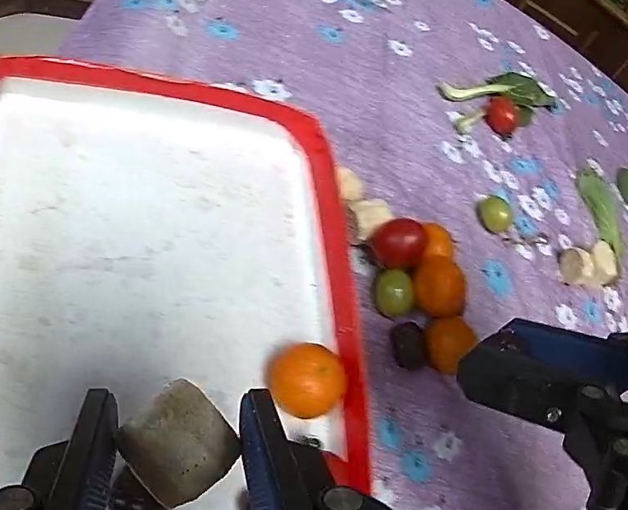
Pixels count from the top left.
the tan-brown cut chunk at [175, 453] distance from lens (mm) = 103
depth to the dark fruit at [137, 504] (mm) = 173
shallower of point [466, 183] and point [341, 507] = point [341, 507]
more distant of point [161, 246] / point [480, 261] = point [480, 261]
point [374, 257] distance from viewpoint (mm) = 322
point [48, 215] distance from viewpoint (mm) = 231
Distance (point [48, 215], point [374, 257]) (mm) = 195
